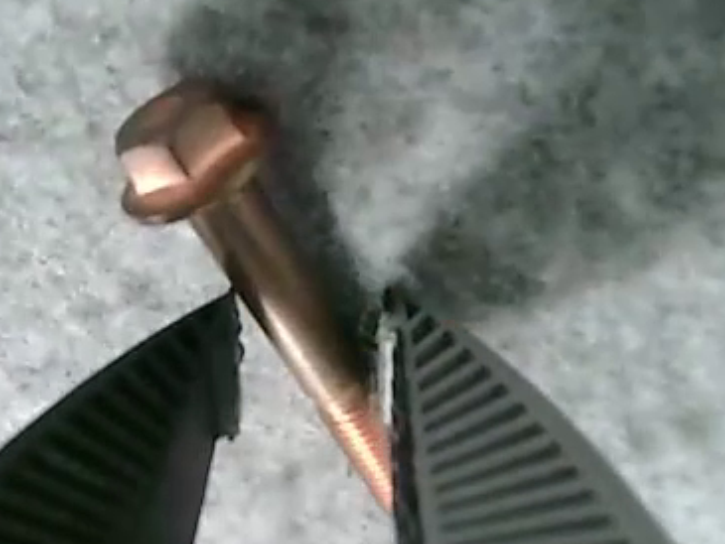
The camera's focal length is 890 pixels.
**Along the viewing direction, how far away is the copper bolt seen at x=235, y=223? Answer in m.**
0.108 m.

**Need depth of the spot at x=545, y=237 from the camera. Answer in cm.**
10.7 cm, roughly.

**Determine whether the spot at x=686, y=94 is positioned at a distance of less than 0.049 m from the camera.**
no

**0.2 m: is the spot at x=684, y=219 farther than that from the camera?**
no

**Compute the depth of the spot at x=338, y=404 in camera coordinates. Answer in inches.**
It's roughly 4.8 in from the lens.

